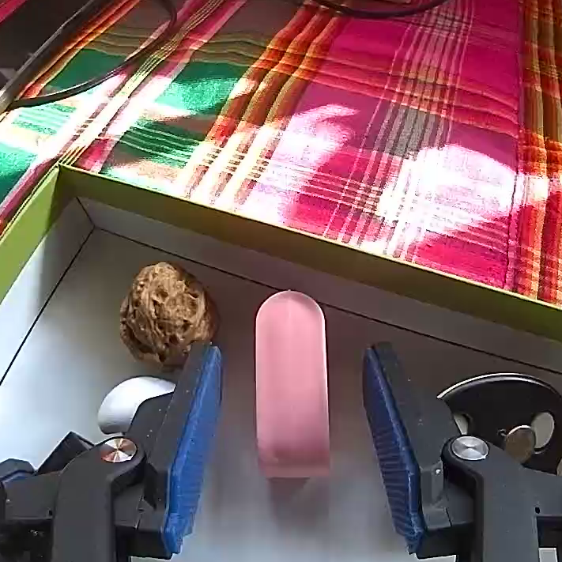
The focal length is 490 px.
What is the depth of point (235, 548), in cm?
11.2
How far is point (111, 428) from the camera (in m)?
0.113
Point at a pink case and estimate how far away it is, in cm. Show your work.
Pixel: (292, 413)
Edges: (255, 385), (326, 383)
Apparent size = √((326 - 255)² + (385 - 383)²) = 71 px
Physical size ≈ 1.7 cm
Depth = focal length · physical size / apparent size = 490 · 1.7 / 71 = 11.7 cm
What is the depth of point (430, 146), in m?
0.188
